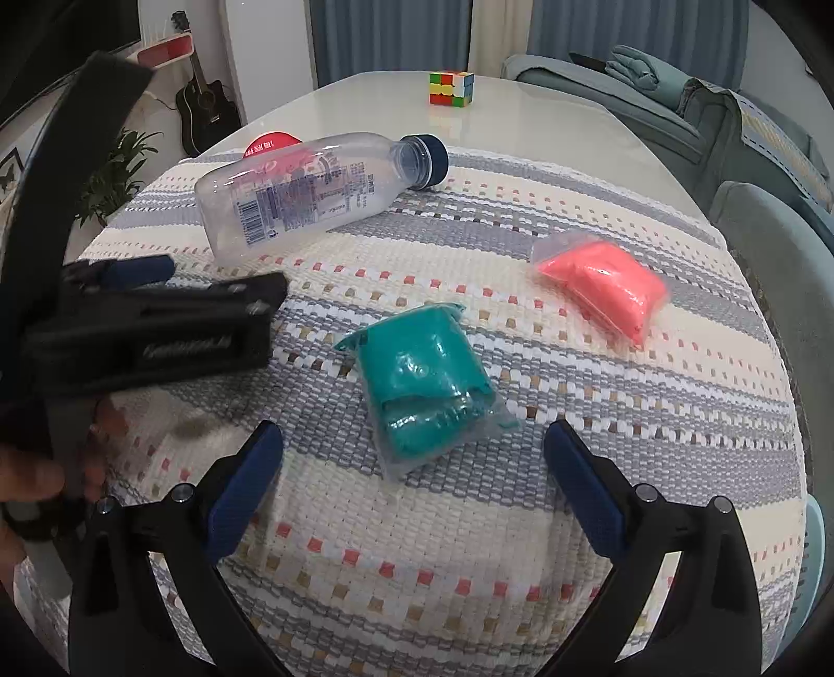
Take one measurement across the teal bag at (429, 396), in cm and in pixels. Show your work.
Physical size ≈ 4.9 cm
Edges: (394, 315), (452, 448)
Size in pixels = √((452 − 394)² + (448 − 315)²) = 145 px
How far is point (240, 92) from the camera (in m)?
1.182
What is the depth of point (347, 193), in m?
0.164
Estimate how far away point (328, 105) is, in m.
0.418
